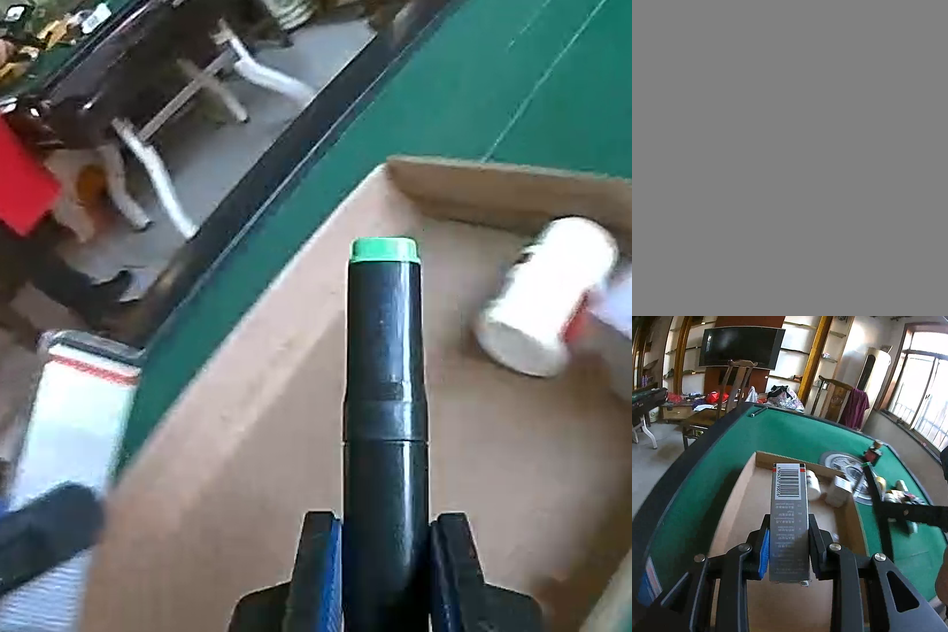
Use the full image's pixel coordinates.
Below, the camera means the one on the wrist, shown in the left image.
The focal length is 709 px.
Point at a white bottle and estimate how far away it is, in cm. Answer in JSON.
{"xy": [548, 299], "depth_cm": 25.7}
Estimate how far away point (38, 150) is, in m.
1.70
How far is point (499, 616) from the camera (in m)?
0.09
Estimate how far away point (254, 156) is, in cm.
230.8
